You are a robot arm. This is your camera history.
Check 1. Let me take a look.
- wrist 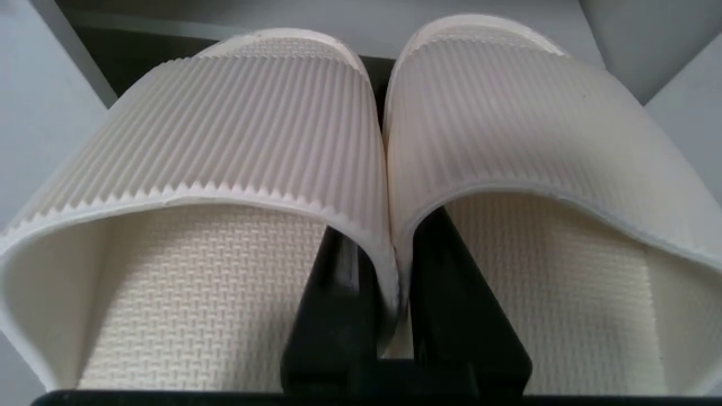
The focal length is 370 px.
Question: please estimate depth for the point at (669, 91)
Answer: It's about 17.3 cm away.

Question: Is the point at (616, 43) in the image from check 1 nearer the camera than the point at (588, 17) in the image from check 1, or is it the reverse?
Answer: That would be the point at (616, 43) in the image from check 1.

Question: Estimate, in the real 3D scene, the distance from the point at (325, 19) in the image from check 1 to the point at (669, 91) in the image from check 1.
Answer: Approximately 18.8 cm.

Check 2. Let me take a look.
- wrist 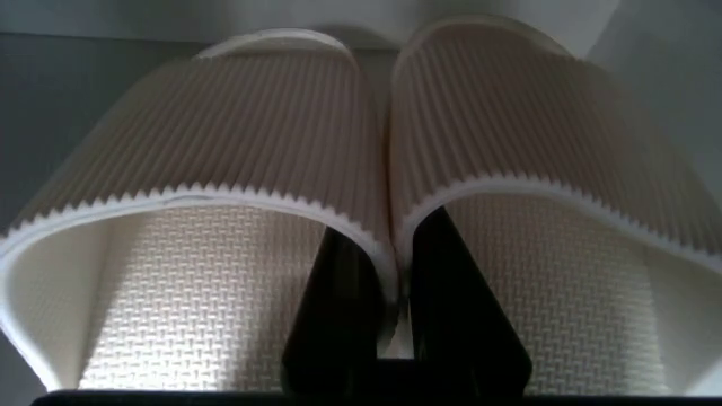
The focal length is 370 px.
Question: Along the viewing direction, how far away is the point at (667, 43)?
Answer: Looks like 19.1 cm.

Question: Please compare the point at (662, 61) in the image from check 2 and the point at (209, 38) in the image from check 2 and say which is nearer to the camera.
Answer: The point at (662, 61) in the image from check 2, it seems.

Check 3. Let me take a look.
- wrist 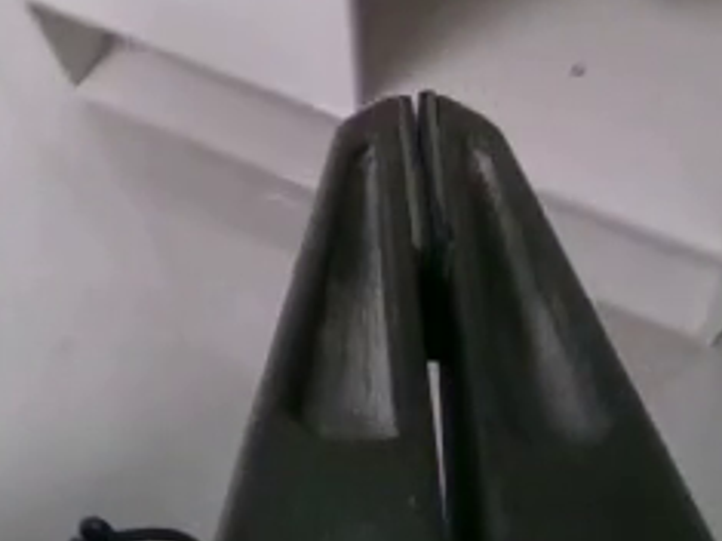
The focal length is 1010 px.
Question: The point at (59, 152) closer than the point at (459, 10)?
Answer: Nope

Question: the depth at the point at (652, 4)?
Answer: The camera is 73.8 cm from the point at (652, 4).

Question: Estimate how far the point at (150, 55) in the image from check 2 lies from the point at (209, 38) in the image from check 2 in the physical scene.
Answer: Best guess: 4.2 cm.

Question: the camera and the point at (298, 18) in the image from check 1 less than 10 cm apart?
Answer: Nope

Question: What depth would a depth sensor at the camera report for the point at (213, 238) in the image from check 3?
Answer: Roughly 86.9 cm.

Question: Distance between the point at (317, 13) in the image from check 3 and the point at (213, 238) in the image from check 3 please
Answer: Looks like 30.7 cm.

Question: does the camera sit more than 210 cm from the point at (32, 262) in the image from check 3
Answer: Nope

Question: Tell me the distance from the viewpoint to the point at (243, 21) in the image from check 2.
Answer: That's 25.9 cm.

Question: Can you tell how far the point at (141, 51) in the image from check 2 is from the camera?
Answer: 26.3 cm from the camera.

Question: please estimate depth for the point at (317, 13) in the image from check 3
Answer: About 60.9 cm.

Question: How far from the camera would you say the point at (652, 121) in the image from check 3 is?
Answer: I'd say 71.1 cm.

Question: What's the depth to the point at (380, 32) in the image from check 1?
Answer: I'd estimate 23.0 cm.

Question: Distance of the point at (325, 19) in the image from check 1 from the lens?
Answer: About 23.0 cm.

